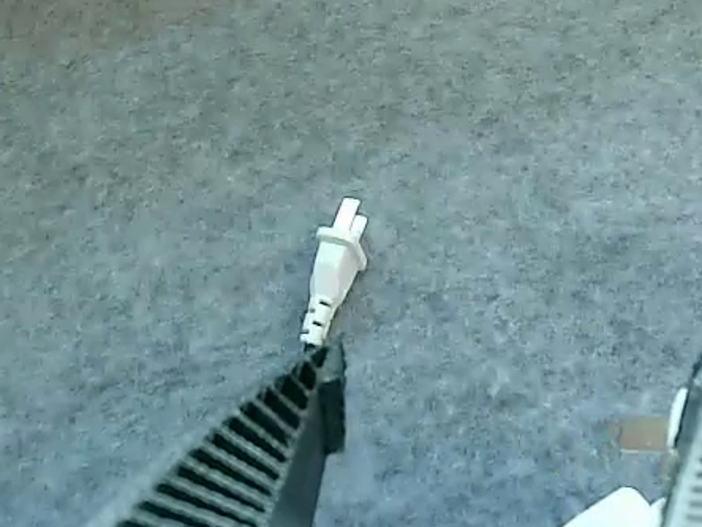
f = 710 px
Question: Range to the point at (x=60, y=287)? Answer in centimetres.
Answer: 25.8

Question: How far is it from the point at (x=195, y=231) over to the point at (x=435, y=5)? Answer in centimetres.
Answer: 12.5

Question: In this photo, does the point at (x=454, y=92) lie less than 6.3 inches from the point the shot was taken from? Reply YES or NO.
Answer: NO

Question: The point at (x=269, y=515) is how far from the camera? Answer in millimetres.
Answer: 92

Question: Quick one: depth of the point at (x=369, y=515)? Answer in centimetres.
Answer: 20.3

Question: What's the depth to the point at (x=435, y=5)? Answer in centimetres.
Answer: 27.3

